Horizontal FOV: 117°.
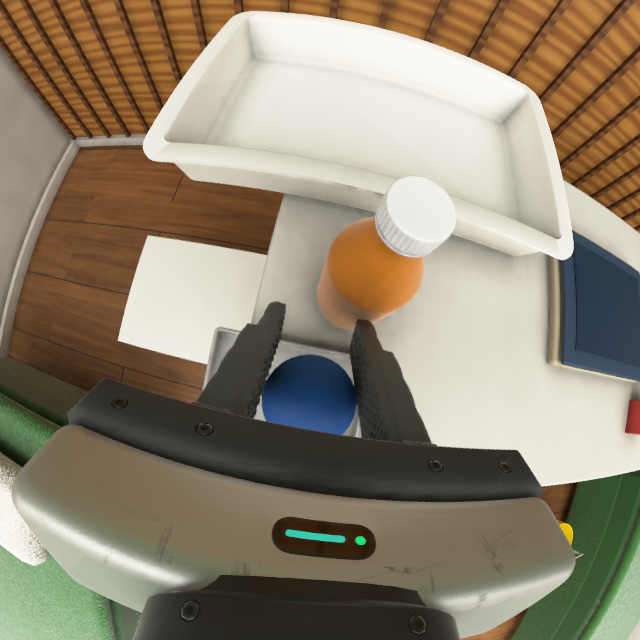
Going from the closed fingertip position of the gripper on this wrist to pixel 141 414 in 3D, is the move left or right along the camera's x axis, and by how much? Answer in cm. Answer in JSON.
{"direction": "left", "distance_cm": 4.3}

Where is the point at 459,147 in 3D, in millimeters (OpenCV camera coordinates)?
(164, -202, 304)

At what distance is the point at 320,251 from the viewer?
0.902 feet

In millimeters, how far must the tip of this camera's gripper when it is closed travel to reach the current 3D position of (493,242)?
202

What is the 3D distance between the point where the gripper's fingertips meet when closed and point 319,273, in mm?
78

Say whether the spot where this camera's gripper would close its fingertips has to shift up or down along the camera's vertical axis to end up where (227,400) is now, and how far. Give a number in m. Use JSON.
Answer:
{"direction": "down", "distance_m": 0.021}

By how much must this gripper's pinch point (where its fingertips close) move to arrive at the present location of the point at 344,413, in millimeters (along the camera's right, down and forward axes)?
(13, 41, -59)

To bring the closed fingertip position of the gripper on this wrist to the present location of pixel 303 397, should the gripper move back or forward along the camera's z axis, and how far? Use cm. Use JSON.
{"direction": "back", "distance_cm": 6.3}

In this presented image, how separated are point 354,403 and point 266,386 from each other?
0.147 ft

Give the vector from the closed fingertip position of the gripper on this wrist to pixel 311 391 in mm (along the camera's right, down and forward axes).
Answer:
(-3, 29, -62)

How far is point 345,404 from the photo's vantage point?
0.149 meters

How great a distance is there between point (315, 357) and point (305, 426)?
0.113 ft

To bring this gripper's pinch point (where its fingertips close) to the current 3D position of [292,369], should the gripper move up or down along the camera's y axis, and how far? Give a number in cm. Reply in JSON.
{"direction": "down", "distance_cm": 1.9}

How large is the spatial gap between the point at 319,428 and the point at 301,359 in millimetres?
35

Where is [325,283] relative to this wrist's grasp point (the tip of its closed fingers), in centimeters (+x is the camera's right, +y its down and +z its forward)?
(0.5, -2.9, -0.6)

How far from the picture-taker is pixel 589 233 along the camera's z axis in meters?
0.320

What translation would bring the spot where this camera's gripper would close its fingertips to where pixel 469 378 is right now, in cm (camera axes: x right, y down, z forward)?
(14.2, 5.0, 6.1)

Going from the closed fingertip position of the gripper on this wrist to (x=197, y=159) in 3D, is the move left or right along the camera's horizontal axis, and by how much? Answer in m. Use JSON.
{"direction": "left", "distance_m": 0.093}

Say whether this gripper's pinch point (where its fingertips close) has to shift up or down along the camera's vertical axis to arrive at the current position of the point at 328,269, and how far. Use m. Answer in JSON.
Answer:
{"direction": "up", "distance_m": 0.035}

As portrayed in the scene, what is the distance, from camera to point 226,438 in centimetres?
6.7
